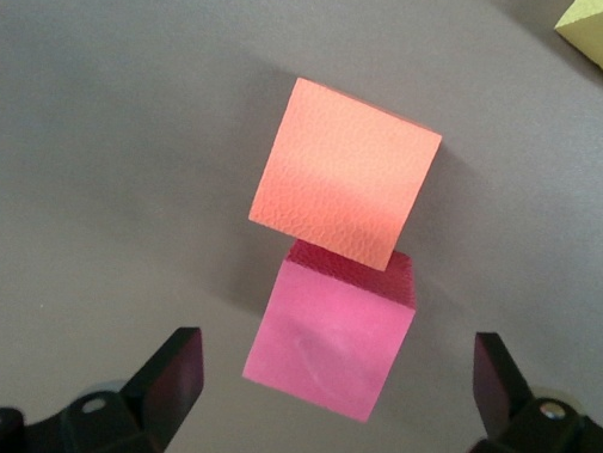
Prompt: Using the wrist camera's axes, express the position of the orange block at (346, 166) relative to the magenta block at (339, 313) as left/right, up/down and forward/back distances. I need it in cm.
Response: 0.4 cm right, 6.1 cm up, 1.4 cm back

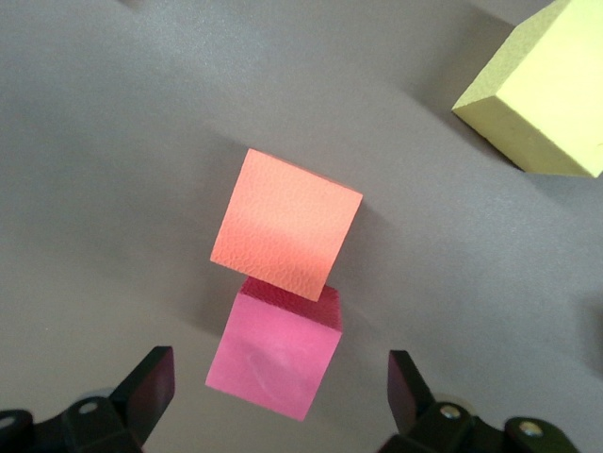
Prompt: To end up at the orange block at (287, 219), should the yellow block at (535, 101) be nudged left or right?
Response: Left

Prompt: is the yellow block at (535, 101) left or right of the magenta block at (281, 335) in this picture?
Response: Right

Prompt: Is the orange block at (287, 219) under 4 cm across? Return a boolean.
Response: False

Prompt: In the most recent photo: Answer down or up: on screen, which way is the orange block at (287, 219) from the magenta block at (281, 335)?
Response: Up

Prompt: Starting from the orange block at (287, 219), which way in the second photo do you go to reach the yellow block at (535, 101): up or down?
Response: Up

